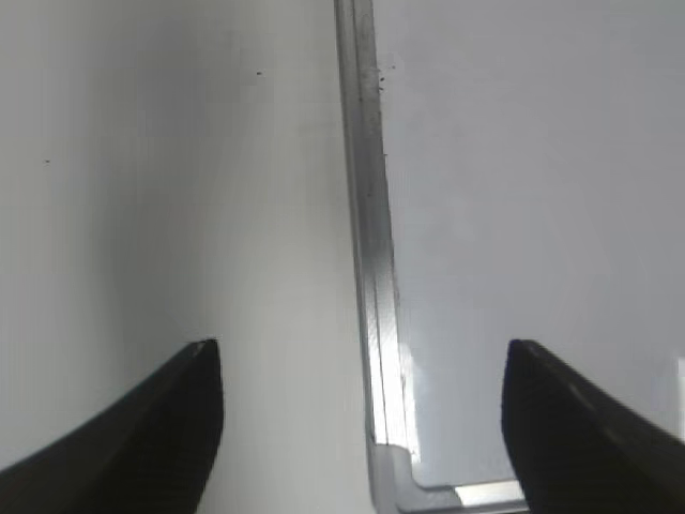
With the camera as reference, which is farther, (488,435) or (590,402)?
(488,435)

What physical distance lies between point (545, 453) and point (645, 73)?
26.6 centimetres

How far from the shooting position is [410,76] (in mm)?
281

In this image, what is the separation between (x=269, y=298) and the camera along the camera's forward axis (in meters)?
0.280

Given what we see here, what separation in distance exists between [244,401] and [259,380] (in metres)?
0.013

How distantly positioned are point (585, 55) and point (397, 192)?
12.7cm

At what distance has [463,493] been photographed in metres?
0.279

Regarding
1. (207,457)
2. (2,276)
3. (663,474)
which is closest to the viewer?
(663,474)

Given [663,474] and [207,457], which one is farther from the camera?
[207,457]

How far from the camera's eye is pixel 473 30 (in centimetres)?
28.3

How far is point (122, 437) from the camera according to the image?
7.9 centimetres

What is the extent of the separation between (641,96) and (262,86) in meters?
0.206

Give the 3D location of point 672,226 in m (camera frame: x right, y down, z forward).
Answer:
(0.180, -0.007, 0.290)

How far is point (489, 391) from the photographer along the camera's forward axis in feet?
0.925

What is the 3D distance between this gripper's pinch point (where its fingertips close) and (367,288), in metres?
0.159

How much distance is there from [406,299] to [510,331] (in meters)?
0.059

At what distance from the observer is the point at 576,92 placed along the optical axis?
287 mm

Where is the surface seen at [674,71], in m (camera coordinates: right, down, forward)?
(0.182, -0.092, 0.291)

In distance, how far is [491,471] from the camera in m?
0.281

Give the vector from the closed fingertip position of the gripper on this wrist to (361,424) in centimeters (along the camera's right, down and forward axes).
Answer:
(0.7, 6.3, 16.2)

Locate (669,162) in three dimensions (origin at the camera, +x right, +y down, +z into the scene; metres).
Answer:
(0.179, -0.042, 0.290)

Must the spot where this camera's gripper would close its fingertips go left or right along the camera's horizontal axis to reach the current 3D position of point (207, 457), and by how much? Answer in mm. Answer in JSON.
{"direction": "left", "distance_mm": 31}

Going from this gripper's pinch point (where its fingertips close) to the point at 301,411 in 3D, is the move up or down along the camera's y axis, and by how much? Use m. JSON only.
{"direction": "down", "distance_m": 0.056}

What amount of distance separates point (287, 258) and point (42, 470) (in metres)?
0.211

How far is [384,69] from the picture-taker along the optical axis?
11.01 inches

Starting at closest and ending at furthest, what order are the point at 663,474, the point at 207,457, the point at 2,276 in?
the point at 663,474 < the point at 207,457 < the point at 2,276

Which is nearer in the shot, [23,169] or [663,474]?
[663,474]
